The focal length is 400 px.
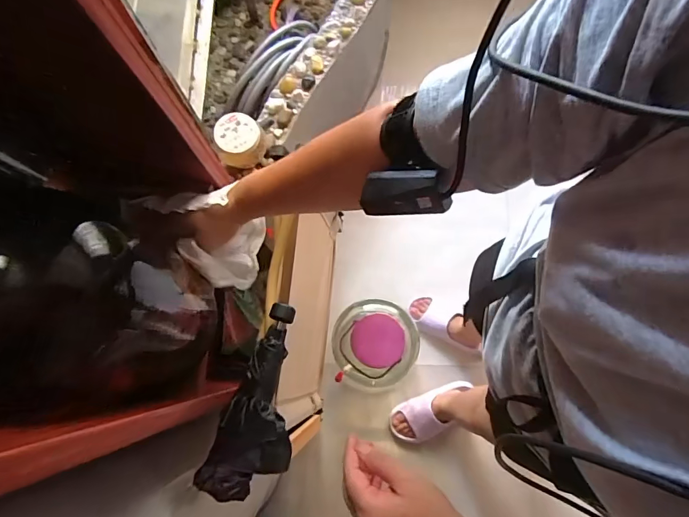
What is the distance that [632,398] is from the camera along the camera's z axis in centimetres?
20.1

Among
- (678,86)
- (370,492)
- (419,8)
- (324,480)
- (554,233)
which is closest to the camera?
(678,86)

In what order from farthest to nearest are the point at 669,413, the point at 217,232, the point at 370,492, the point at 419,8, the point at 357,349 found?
the point at 419,8 > the point at 357,349 > the point at 217,232 > the point at 370,492 > the point at 669,413

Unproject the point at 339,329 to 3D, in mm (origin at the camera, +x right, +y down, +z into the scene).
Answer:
(-12, 186, 1051)

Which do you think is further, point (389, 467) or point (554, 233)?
point (389, 467)

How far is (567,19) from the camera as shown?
7.56 inches

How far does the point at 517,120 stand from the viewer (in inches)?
9.23

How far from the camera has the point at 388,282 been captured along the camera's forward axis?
1.258 meters

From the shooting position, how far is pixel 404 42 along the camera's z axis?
1.651 m

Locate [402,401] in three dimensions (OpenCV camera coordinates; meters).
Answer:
(0.174, 0.430, 1.208)

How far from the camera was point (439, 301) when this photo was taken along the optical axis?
1240 mm

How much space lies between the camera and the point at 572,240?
230 millimetres

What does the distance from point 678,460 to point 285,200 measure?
350 mm

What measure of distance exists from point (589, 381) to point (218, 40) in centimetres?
158.2

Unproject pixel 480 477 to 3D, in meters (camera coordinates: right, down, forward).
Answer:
(0.396, 0.637, 1.167)

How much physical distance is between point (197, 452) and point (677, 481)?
2.529 feet

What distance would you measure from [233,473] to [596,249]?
1.632 feet

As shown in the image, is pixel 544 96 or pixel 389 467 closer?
pixel 544 96

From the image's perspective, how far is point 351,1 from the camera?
1.105 m

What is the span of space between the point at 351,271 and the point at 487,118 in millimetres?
1013

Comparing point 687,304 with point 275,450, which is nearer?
point 687,304

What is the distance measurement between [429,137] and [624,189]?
13.2 cm

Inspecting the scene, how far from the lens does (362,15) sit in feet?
3.576
